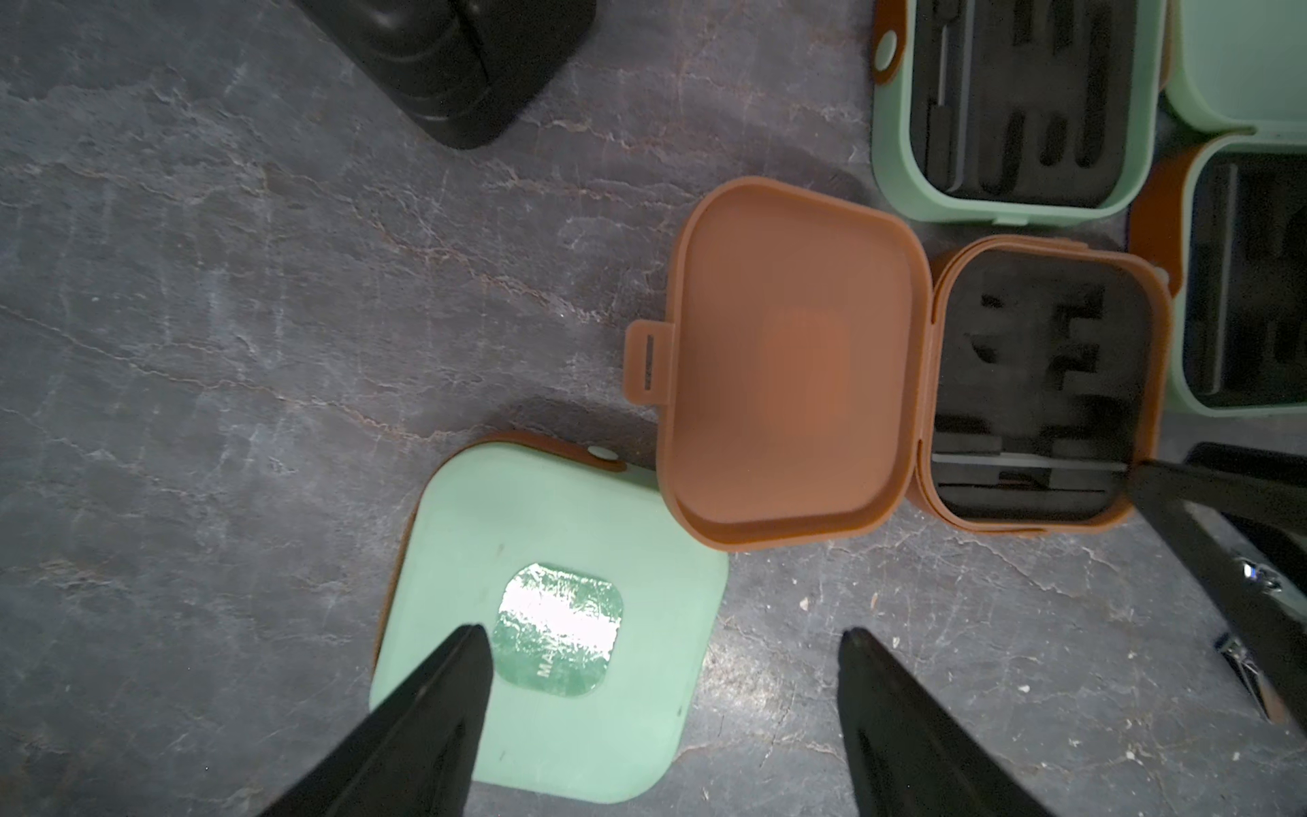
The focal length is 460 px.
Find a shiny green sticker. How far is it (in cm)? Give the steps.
Position in the image: (557, 629)
Edges: (539, 691), (571, 572)
Size in the image = √((571 − 539)² + (691 − 572)²) = 123 px
Actual size ≈ 4.0 cm
Distance from the camera = focal length × actual size / size in the image = 460 × 4.0 / 123 = 15.0 cm
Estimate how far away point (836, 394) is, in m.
0.16
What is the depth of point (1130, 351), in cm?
18.6
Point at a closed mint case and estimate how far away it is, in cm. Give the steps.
Position in the image: (566, 517)
Edges: (394, 571), (702, 662)
Size in the image = √((702 − 394)² + (662 − 571)²) = 321 px
Actual size ≈ 10.7 cm
Distance from the camera = focal length × actual size / size in the image = 460 × 10.7 / 321 = 15.3 cm
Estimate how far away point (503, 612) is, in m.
0.15
